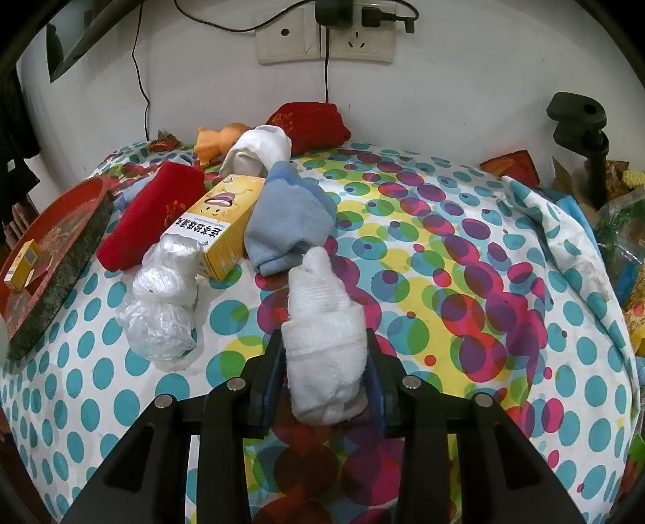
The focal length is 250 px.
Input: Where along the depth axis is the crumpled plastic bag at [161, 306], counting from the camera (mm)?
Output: ~111 mm.
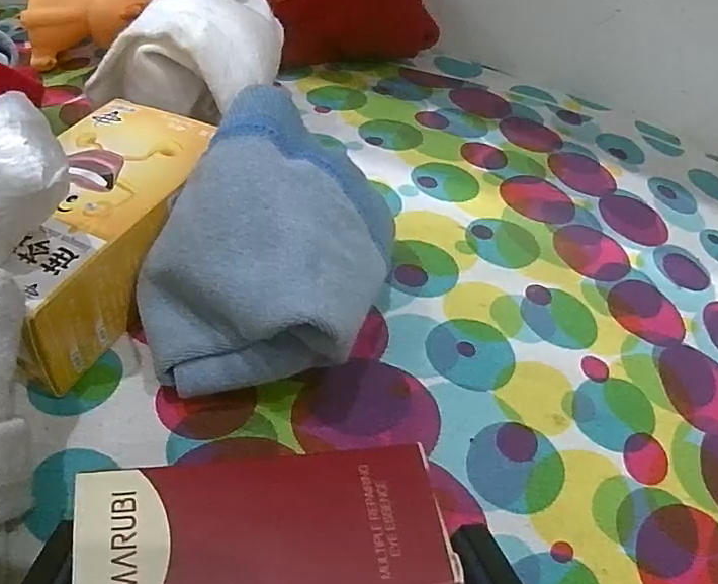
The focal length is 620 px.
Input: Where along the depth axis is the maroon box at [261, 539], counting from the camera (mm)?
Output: ~91 mm.
